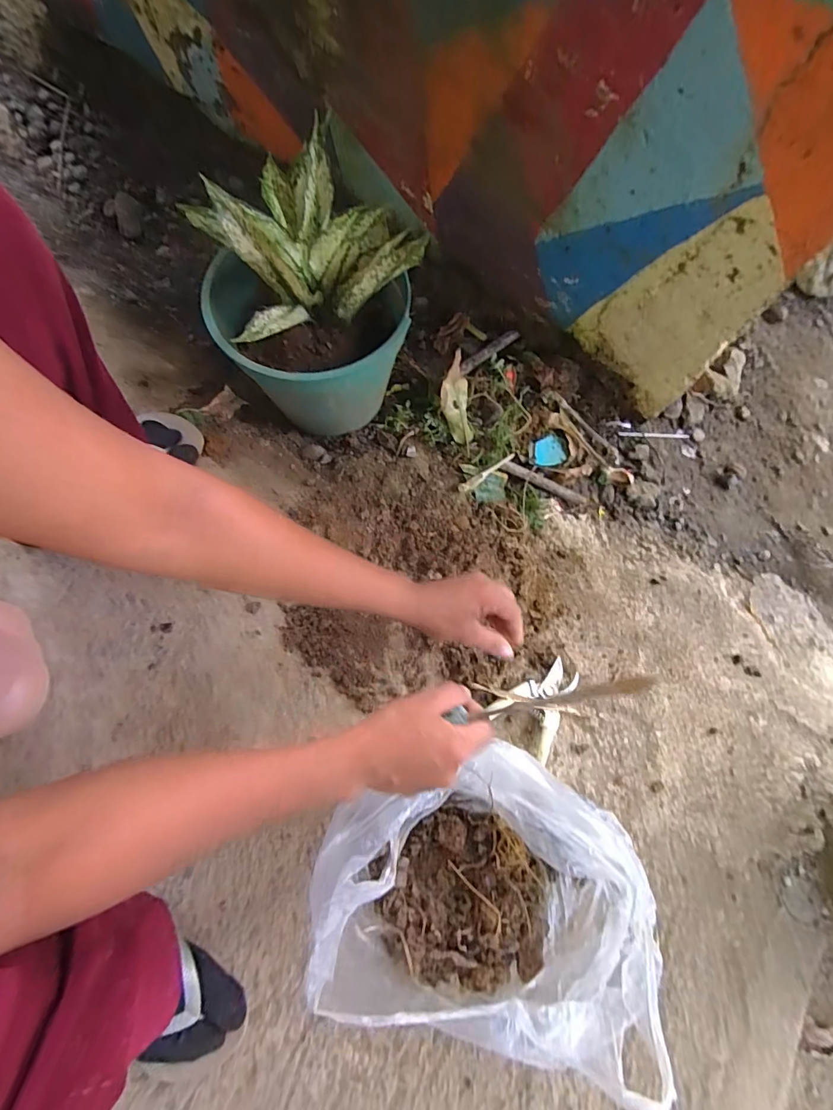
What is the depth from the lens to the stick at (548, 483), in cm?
68.0
